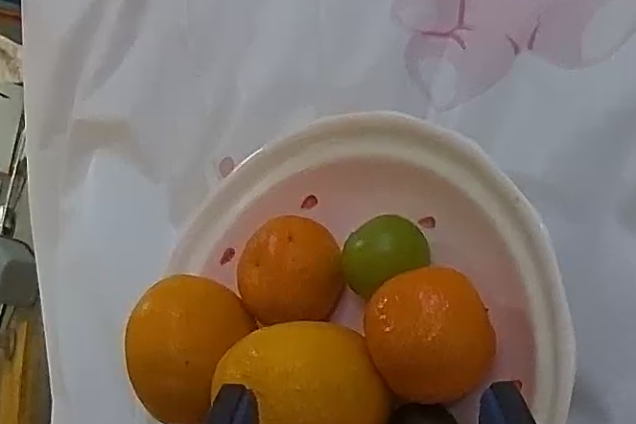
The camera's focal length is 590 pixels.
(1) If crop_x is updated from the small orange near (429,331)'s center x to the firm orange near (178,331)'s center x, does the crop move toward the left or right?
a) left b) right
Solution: a
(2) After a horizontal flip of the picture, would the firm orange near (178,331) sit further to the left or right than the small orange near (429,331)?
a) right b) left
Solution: a
